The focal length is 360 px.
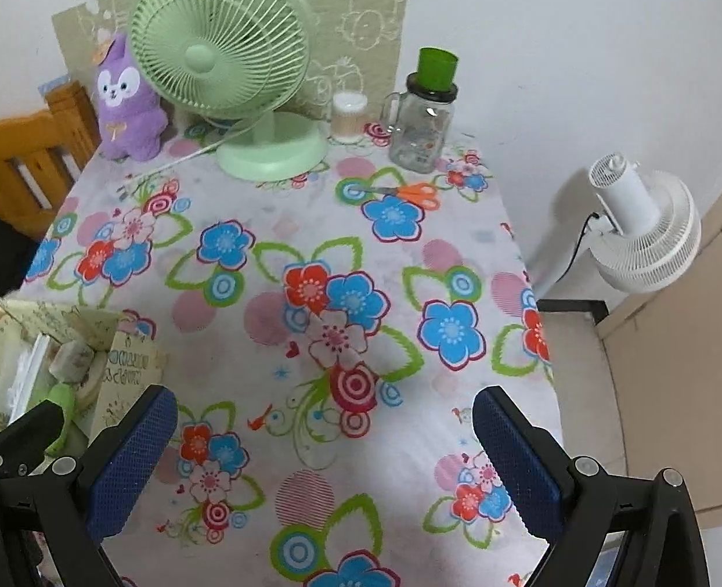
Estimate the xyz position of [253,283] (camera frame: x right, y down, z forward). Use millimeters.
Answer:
(-122, -11, 393)

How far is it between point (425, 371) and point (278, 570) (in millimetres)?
245

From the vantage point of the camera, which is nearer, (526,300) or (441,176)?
(526,300)

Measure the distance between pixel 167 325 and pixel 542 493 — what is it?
384 mm

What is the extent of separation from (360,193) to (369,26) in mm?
276

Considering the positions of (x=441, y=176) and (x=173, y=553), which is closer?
(x=173, y=553)

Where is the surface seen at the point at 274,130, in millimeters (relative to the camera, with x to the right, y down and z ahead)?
(-132, -258, 512)

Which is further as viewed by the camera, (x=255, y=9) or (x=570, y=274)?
(x=570, y=274)

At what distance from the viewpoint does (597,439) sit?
106.0 cm

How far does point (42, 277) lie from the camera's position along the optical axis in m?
0.357

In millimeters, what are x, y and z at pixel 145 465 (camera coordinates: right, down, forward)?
(-58, 49, 78)

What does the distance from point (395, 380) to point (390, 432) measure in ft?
0.177

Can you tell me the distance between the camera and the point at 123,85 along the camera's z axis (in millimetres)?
392

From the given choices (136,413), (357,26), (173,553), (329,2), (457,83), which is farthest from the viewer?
(457,83)

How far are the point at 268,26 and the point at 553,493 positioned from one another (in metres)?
0.378

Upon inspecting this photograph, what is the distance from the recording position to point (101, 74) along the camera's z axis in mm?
379

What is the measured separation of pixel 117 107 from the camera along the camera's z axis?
1.327 ft

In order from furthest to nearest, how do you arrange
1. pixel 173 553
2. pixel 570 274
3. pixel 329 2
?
pixel 570 274
pixel 329 2
pixel 173 553

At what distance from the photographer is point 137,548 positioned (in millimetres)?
226

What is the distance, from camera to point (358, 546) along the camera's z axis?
0.869 feet

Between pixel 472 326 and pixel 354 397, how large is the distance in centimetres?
15.7

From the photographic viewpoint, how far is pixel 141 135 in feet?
1.489

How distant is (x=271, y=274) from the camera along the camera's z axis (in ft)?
1.316
